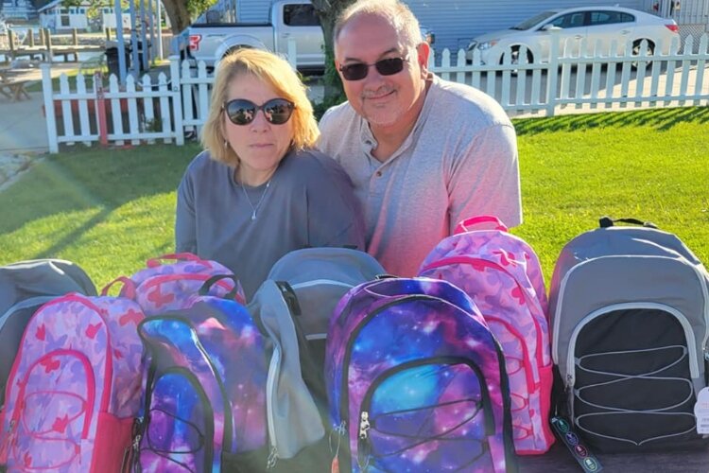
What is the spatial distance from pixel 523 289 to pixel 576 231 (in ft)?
13.1

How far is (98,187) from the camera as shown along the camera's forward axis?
23.7ft

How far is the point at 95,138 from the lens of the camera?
29.8 ft

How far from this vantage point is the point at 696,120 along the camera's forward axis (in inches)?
378

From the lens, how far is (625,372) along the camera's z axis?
5.82 feet

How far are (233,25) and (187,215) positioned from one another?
1370 centimetres

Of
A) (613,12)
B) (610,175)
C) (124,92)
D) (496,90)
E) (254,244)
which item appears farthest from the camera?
(613,12)

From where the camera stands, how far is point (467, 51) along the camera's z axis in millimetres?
16703

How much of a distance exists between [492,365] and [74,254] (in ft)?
14.7

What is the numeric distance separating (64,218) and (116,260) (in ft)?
4.25

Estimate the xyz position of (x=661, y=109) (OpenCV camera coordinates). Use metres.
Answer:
(4.36, -1.81, 10.45)

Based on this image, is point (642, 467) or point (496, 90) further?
point (496, 90)

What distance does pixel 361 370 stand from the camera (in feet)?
5.14

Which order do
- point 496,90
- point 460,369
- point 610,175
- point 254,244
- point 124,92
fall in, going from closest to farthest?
1. point 460,369
2. point 254,244
3. point 610,175
4. point 124,92
5. point 496,90

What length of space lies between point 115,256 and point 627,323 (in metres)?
4.26

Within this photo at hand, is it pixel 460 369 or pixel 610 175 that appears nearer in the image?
pixel 460 369

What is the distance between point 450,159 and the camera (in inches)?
102

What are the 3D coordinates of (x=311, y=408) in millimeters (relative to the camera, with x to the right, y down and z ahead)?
(-99, 394, 1687)

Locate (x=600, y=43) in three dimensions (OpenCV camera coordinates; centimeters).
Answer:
(360, -282, 1076)

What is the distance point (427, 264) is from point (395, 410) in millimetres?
499

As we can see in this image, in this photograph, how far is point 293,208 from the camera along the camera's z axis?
8.23 feet

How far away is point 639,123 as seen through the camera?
9547mm

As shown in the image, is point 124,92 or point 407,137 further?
point 124,92
